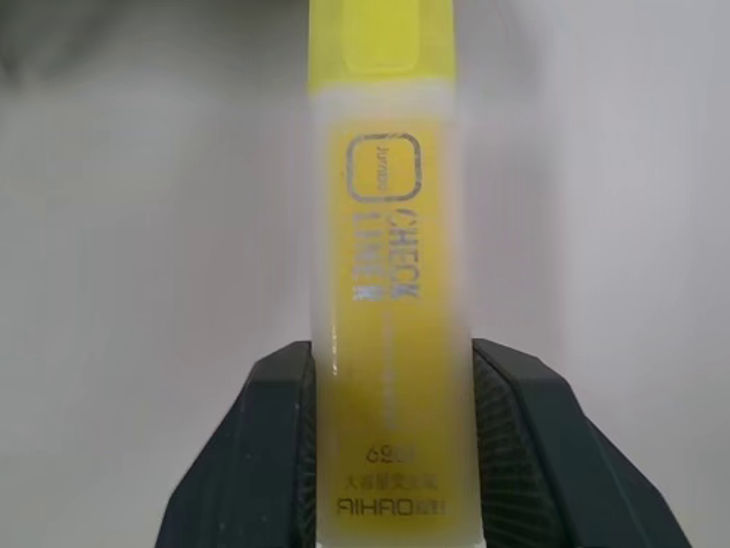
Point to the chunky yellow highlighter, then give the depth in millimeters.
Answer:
[389,241], 89 millimeters

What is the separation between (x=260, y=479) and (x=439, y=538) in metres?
0.03

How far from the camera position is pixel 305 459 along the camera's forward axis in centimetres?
6.8

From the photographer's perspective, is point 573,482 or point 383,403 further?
point 383,403

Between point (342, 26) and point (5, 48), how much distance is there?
148 mm

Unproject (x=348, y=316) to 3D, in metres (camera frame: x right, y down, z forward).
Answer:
(-0.003, 0.006, 0.088)

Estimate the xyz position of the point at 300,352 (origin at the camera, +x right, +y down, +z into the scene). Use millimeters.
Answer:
(-9, 11, 85)

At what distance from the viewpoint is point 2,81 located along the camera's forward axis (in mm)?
186

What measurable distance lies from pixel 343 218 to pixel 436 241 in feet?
0.05

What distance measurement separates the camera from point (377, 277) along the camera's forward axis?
0.290ft

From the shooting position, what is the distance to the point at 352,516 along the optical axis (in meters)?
0.08

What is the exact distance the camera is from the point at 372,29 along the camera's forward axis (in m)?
0.10

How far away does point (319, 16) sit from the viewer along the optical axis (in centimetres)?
10.0

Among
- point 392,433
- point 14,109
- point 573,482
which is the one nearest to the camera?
point 573,482

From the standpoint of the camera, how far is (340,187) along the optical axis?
3.61 inches

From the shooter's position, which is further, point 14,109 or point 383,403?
point 14,109

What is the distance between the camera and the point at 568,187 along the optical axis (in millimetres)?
185

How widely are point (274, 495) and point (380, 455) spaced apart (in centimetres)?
2.6
